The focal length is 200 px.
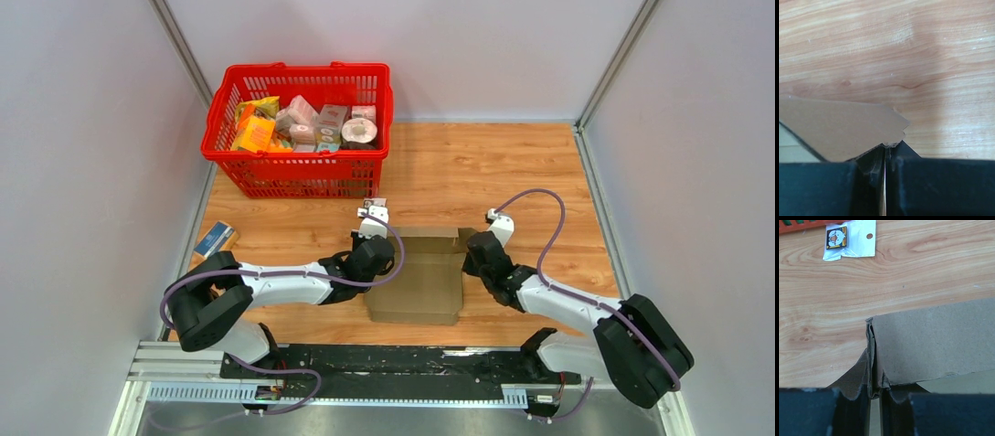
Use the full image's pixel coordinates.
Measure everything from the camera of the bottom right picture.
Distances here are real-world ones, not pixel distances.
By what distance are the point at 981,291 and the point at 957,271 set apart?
1.43 inches

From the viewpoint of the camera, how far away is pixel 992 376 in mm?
208

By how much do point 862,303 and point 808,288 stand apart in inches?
2.67

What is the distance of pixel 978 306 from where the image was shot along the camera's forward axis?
83 millimetres

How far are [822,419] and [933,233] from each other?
261mm

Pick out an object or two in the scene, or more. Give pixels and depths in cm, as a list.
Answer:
- small white sachet (849, 238): 23.5 cm
- box (971, 337): 7.9 cm

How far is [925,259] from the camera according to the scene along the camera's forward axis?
9.32 inches

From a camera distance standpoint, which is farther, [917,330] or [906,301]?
[906,301]

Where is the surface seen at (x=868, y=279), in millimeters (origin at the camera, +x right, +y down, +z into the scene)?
(-22, -58, 231)

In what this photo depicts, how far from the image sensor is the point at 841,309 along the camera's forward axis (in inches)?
8.74

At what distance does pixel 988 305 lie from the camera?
8.3cm

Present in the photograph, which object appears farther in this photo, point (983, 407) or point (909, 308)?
point (909, 308)

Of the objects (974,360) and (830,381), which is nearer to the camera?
(974,360)

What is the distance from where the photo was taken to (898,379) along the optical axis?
7.4 centimetres

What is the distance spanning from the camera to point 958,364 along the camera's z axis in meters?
0.076

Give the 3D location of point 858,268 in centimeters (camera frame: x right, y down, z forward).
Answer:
(-3.4, -7.2, 23.3)

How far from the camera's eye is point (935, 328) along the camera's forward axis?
7.9 cm

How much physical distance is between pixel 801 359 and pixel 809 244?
5.66 inches
